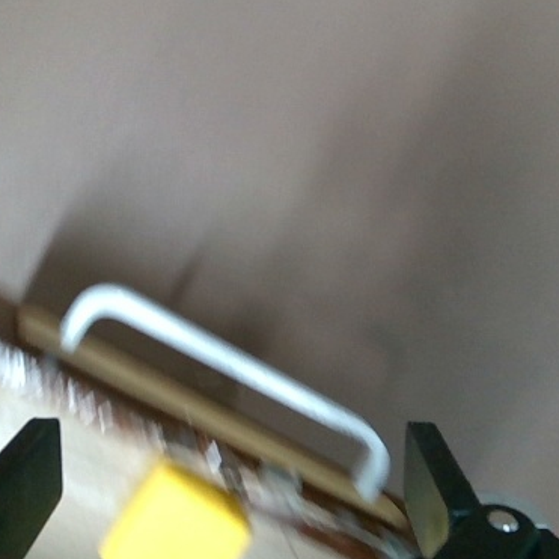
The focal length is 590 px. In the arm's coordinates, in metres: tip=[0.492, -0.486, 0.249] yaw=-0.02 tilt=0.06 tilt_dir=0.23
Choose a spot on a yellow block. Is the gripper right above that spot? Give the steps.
Yellow block: pixel (181, 523)
Where the gripper would land: (235, 276)
Offset right in the picture ≈ -0.025 m
Offset up in the picture ≈ -0.077 m
Picture right, in the arm's axes = (cos(yaw), sin(yaw)) = (cos(-0.02), sin(-0.02)) = (1.000, -0.020)
Picture up, in the arm's axes = (-sin(yaw), cos(yaw)) = (0.020, 1.000)
Move = offset right * picture right + offset up * picture up = -0.025 * (1.000, -0.020) + (-0.077) * (0.020, 1.000) = (-0.027, -0.076) m
Target = tip + move = (0.492, -0.486) + (-0.027, -0.076) = (0.465, -0.562) m
Length of the move = sqrt((-0.027)^2 + (-0.076)^2) = 0.081 m
Lined up (within 0.02 m)? 0.081 >= 0.02, so no
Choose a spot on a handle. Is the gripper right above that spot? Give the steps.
Handle: pixel (113, 302)
Where the gripper would land: (235, 276)
Offset right in the picture ≈ -0.059 m
Offset up in the picture ≈ 0.012 m (as if seen from straight overhead; perspective puts the point's pixel below the landing spot)
Picture right, in the arm's axes = (cos(yaw), sin(yaw)) = (cos(-0.02), sin(-0.02)) = (1.000, -0.020)
Picture up, in the arm's axes = (-sin(yaw), cos(yaw)) = (0.020, 1.000)
Move = offset right * picture right + offset up * picture up = -0.059 * (1.000, -0.020) + 0.012 * (0.020, 1.000) = (-0.059, 0.013) m
Target = tip + move = (0.492, -0.486) + (-0.059, 0.013) = (0.433, -0.473) m
Length of the move = sqrt((-0.059)^2 + 0.013^2) = 0.060 m
Lined up (within 0.02 m)? 0.060 >= 0.02, so no
